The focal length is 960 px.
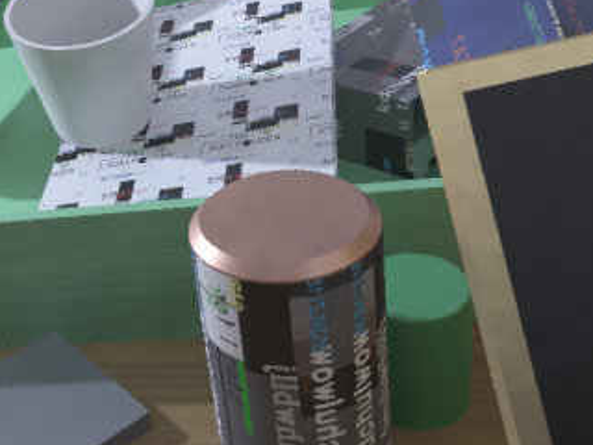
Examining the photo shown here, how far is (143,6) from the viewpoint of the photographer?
0.528m

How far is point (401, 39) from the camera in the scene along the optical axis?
0.614 metres

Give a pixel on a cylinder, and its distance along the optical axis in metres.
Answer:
(427,340), 0.392 metres

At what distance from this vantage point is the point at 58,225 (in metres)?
0.433

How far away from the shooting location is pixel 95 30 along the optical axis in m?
0.558

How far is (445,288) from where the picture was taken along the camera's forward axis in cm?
40.3

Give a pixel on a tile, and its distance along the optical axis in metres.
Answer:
(30, 427), 0.414 metres

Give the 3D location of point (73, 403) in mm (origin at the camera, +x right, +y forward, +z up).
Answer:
(-99, 425, -80)

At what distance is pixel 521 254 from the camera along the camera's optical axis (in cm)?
29.4

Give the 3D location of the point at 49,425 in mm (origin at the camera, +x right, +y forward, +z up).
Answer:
(-107, 414, -88)

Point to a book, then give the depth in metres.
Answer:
(221, 101), 0.558 metres

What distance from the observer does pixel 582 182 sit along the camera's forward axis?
0.299 m

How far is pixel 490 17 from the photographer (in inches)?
19.48

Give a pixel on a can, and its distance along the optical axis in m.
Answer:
[297, 343], 0.326 m
